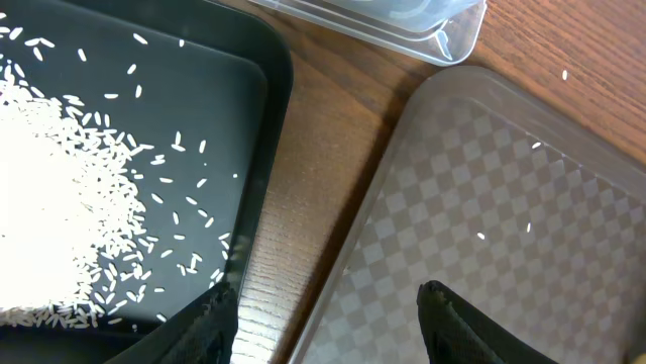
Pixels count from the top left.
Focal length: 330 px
> Could you tell me the side and height adjustment to line the gripper up with the black tray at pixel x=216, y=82? Measure in centimetres.
left 5.9 centimetres / up 4.2 centimetres
> how far forward along the approach axis is the black tray relative to the finger tips
Measure in centimetres.
11.4 centimetres
